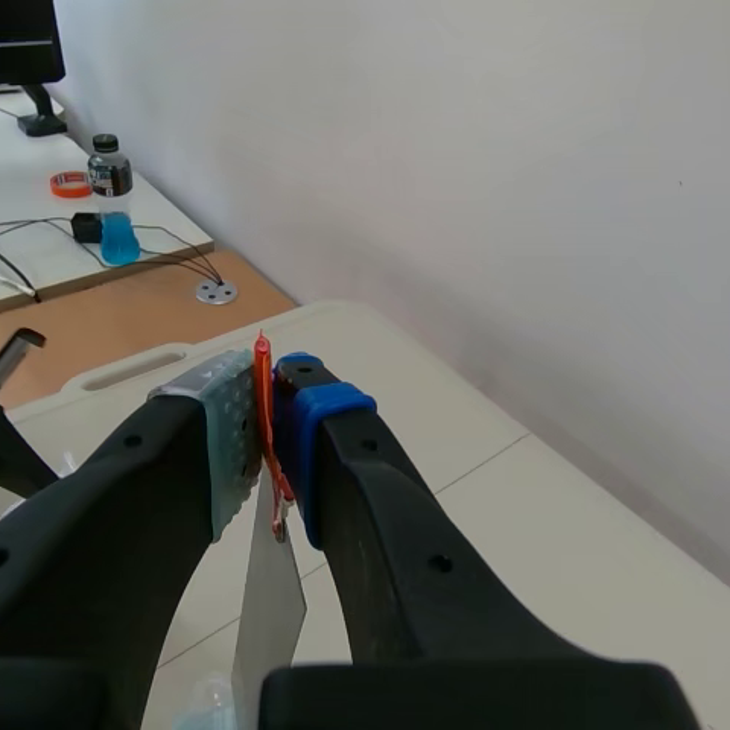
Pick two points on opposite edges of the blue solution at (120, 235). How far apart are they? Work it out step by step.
Actual size ~ 9.0 cm
Edges: (120, 213), (120, 263)
Size in pixels = 263 - 213 = 50 px
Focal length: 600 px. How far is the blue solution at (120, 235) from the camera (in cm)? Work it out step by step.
Depth = focal length * actual size / size in pixels = 600 * 9.0 / 50 = 108.0 cm
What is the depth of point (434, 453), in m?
0.53
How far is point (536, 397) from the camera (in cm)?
71.7
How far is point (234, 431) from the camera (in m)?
0.12
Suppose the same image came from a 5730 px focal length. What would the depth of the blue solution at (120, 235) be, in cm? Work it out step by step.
Depth = focal length * actual size / size in pixels = 5730 * 9.0 / 50 = 1031.4 cm
